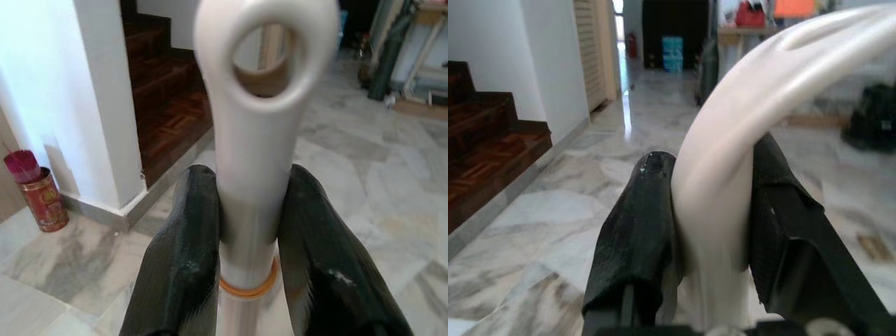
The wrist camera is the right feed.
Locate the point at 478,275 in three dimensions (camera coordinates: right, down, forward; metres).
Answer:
(-0.672, 0.390, 0.979)

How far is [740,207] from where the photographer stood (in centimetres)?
6.5

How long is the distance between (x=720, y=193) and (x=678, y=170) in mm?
12

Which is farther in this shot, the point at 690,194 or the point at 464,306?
the point at 464,306

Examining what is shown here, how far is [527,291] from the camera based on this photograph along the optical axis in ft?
3.055

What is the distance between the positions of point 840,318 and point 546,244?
3.931ft

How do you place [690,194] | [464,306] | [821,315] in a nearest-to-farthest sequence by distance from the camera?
1. [690,194]
2. [821,315]
3. [464,306]

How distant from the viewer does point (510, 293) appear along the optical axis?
0.923 meters

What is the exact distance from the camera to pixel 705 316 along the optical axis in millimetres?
79

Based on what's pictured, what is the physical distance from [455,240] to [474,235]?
0.090m

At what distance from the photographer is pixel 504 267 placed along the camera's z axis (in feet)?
3.310

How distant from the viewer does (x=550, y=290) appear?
934 millimetres

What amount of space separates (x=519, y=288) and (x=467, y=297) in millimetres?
152

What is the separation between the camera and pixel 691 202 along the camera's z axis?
0.211 feet

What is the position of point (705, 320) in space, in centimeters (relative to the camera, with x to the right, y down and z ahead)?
(0.9, 4.4, 8.0)

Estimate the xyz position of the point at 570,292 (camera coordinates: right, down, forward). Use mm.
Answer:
(-337, 423, 930)

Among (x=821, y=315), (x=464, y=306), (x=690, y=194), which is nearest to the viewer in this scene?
(x=690, y=194)

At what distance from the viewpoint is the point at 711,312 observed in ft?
0.260

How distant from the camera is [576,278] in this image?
974 millimetres

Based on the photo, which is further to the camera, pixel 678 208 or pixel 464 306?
pixel 464 306

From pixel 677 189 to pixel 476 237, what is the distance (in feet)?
4.480

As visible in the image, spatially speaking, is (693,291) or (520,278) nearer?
(693,291)

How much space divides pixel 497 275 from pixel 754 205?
117.3 centimetres
